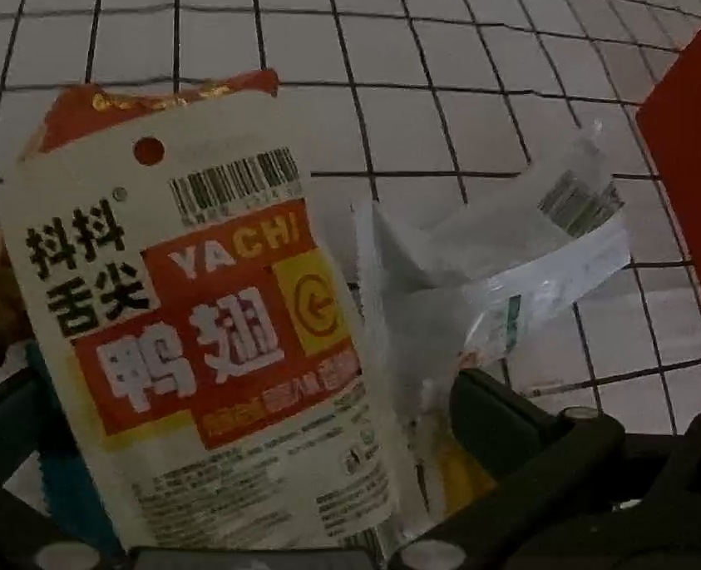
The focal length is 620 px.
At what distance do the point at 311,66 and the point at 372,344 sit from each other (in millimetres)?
134

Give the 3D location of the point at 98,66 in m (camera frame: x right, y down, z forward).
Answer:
(-0.105, -0.092, 0.237)

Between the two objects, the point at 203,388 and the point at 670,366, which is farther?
the point at 670,366

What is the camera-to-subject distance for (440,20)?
0.972 feet

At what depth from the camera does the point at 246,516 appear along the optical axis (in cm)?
14.6

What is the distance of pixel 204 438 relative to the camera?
14.1 cm

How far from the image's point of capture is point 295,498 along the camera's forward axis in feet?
0.494

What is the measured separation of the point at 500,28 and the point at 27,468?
296mm

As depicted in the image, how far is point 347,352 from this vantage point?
0.528 feet

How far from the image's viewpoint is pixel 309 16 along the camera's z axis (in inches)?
10.83

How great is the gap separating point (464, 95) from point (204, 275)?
17.9 centimetres

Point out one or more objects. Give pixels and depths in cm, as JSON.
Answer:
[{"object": "duck-wing packet", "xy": [209, 338], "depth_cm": 14.3}]

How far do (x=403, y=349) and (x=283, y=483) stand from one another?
0.064m

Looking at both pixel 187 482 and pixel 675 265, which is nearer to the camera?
pixel 187 482

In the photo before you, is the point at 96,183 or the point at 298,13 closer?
the point at 96,183

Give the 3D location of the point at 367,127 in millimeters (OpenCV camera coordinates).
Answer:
(8, -65, 254)

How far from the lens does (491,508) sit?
76mm

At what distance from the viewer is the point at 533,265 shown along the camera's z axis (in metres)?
0.196
